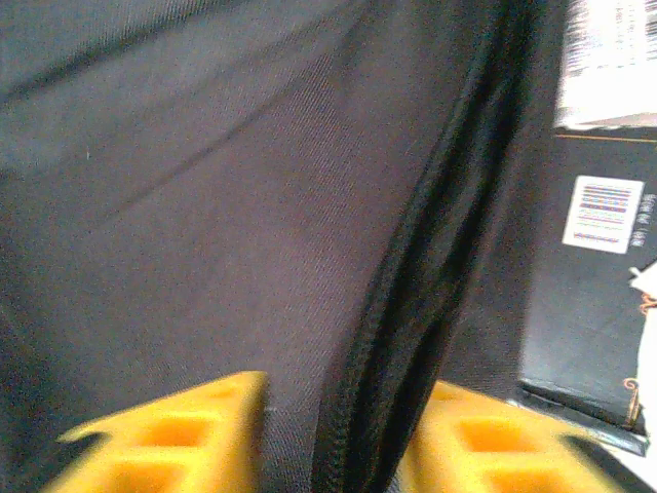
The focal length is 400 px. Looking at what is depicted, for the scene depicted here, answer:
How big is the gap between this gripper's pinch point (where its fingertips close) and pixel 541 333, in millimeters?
139

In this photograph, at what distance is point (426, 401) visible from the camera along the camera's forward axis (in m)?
0.074

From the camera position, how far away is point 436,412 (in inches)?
2.83

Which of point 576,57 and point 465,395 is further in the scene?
point 576,57

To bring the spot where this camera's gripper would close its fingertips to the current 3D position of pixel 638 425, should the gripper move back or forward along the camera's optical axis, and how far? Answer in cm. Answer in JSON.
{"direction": "forward", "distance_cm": 7.8}

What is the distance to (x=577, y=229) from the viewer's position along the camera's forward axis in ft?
0.585

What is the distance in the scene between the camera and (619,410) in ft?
0.576

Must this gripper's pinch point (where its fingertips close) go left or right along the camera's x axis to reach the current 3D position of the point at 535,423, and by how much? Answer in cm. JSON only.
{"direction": "right", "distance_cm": 3.4}

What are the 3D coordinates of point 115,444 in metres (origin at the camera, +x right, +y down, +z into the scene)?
(-0.032, 0.030, 0.061)

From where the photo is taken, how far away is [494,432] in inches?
2.81

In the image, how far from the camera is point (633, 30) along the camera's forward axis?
16.7 cm

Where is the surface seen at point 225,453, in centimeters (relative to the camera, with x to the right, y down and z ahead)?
(-1.6, 3.3, 6.5)

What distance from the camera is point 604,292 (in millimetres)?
175

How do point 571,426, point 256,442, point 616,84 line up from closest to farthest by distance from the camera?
point 571,426
point 256,442
point 616,84

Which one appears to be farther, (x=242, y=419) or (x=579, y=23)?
(x=579, y=23)

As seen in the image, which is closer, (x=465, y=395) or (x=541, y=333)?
(x=465, y=395)

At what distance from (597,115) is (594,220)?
0.045m

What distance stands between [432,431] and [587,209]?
15.2cm

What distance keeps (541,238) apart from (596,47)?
85mm

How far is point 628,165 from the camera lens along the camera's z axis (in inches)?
6.60

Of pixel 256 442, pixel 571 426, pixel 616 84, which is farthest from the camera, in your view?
pixel 616 84

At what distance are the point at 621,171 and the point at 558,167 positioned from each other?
0.92 inches

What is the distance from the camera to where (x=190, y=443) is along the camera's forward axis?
7.1 centimetres

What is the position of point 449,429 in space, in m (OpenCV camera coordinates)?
(0.020, 0.030, 0.066)

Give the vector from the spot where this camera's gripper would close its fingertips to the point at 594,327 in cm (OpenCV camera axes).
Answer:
(11.8, 0.2, 8.4)

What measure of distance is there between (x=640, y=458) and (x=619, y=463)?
161 mm

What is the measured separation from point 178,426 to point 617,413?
0.191m
